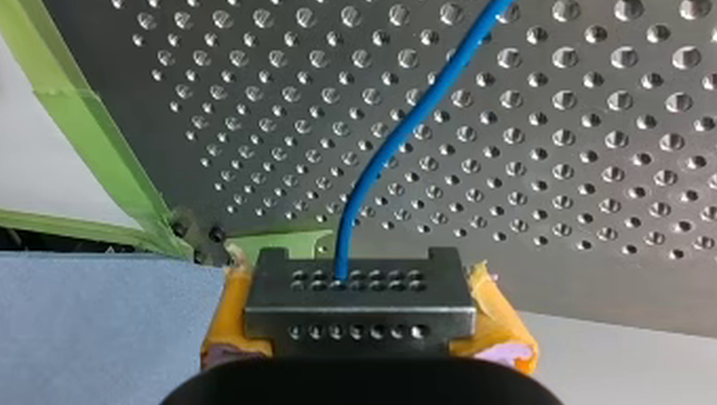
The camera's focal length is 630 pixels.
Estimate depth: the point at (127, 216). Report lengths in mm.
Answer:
Its depth is about 443 millimeters.
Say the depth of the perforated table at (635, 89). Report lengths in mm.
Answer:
Approximately 242 millimeters.
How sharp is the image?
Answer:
Somewhat soft and low resolution.
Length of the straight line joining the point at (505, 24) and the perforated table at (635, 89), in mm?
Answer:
Straight line: 55 millimeters.
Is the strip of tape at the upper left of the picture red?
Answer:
No, it is green.
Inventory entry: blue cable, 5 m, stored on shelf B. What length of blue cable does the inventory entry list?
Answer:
The entry lists 5 m of blue cable.
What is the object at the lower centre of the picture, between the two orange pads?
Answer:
It is a dark grey block with rows of small round holes.
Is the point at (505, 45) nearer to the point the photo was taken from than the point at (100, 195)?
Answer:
Yep.
